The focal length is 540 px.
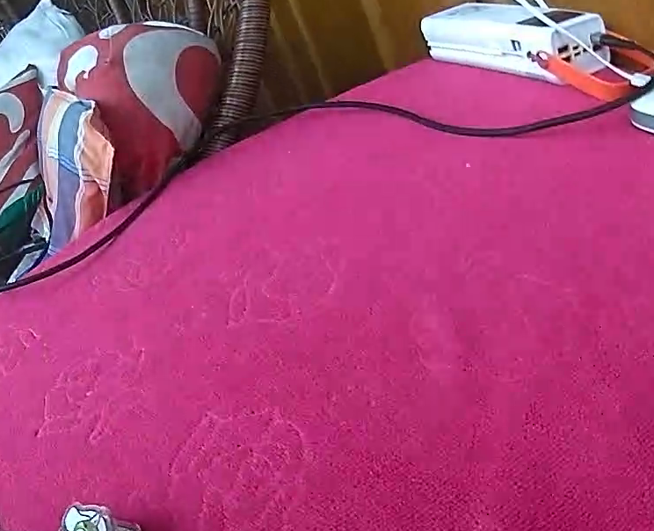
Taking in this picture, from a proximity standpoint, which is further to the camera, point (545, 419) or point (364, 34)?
point (364, 34)

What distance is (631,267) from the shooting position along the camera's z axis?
0.186 metres

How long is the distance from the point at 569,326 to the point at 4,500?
23.5 cm

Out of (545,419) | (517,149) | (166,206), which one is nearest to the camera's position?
(545,419)

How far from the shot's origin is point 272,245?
0.276 m

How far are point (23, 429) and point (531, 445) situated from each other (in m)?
0.222

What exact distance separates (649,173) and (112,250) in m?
0.323

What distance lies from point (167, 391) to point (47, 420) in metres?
0.069

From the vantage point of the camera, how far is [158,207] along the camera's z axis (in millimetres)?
375

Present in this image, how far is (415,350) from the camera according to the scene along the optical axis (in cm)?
18.6

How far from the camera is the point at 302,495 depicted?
0.151 metres

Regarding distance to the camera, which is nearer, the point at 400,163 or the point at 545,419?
the point at 545,419

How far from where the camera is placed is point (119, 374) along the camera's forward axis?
23.0cm

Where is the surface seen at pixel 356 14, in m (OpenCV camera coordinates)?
(0.045, -0.299, 0.593)

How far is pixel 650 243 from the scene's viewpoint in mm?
193

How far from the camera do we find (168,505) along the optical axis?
161 millimetres

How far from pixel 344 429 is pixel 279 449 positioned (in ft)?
0.074

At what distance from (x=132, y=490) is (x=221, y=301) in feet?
0.334

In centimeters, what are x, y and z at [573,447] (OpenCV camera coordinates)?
(7.1, 4.6, 13.6)

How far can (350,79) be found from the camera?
0.686 metres

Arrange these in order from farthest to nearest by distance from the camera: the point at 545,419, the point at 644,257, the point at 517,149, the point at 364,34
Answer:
1. the point at 364,34
2. the point at 517,149
3. the point at 644,257
4. the point at 545,419

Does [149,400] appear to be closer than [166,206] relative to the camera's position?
Yes

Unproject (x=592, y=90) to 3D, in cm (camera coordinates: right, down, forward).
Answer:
(16.9, -12.0, 30.5)
